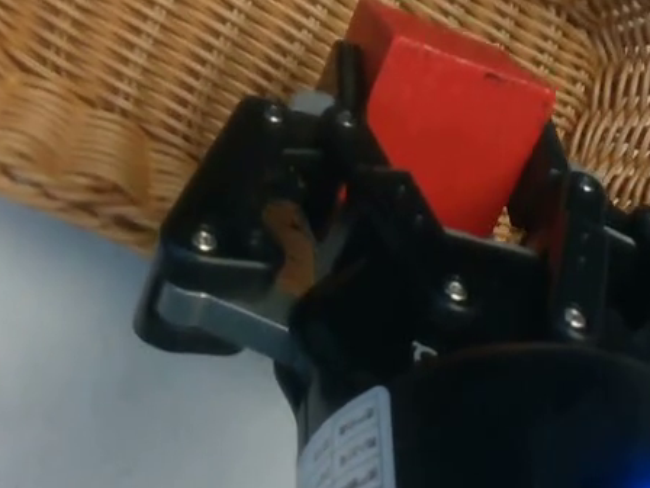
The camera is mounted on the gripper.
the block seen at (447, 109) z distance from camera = 21.5 centimetres
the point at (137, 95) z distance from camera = 31.8 centimetres
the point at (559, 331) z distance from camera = 13.5 centimetres
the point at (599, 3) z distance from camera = 36.2 centimetres
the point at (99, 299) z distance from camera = 33.9 centimetres
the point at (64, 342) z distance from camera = 33.8 centimetres
